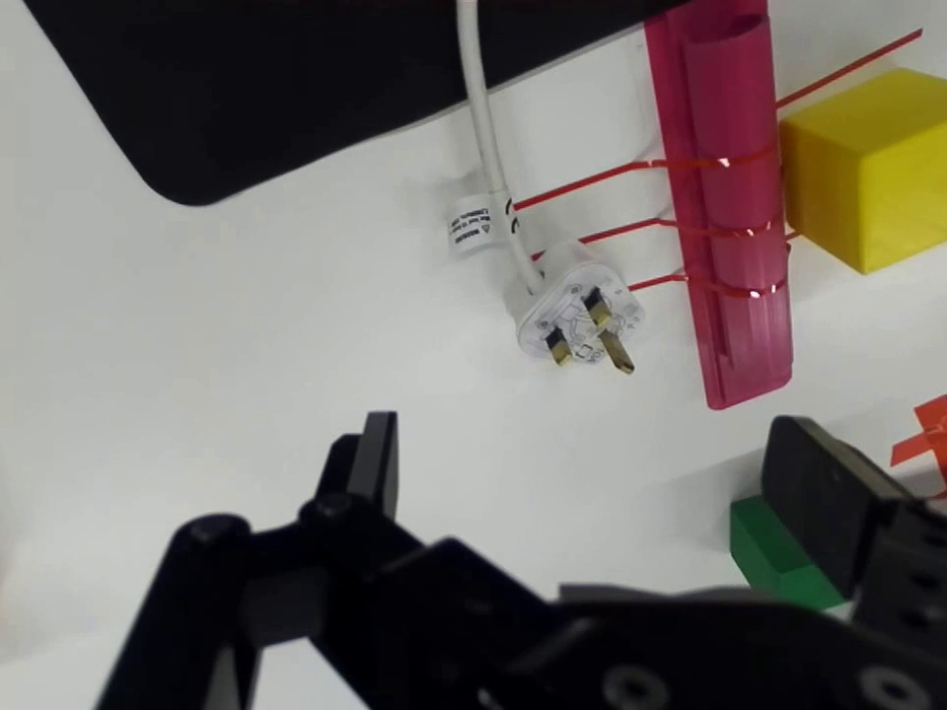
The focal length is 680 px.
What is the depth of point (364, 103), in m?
0.235
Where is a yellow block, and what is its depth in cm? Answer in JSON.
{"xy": [896, 168], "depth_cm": 22.6}
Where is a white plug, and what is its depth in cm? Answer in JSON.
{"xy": [575, 311], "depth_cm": 26.9}
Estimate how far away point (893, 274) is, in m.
0.317
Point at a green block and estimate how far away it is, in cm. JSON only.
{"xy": [777, 556], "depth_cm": 36.2}
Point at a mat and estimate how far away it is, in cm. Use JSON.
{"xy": [240, 90], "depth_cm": 22.6}
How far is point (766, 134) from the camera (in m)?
0.238
